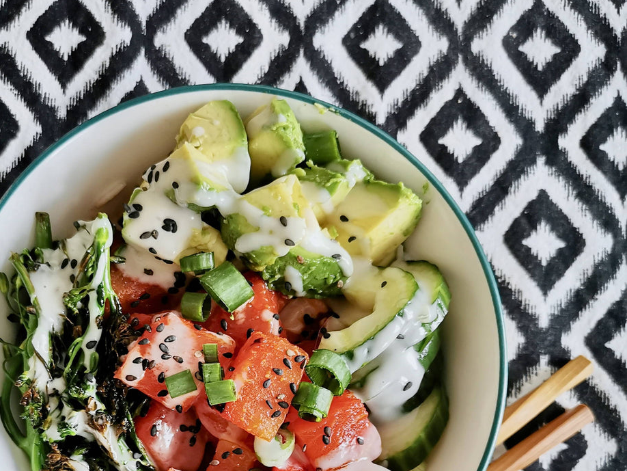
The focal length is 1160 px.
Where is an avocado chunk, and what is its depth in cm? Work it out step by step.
Pixel: (284, 239)
Opposite edges: (244, 195), (335, 292)
Span in the image = √((335 - 244)² + (292 - 195)²) = 133 px
Physical span ≈ 3.8 cm
Depth = focal length · physical span / span in the image = 1160 · 3.8 / 133 = 33.1 cm
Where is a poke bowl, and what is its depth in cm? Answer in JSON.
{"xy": [209, 384], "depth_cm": 32.8}
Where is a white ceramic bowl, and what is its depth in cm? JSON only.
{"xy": [93, 191], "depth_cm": 34.9}
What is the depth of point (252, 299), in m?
0.338
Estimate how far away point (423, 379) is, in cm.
34.9
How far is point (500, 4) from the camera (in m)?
0.406
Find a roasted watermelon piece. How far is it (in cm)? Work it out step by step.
Pixel: (263, 384)
Opposite edges: (251, 433), (276, 336)
Span in the image = √((276 - 251)² + (433 - 336)²) = 100 px
Physical span ≈ 2.9 cm
Depth = focal length · physical span / span in the image = 1160 · 2.9 / 100 = 33.6 cm
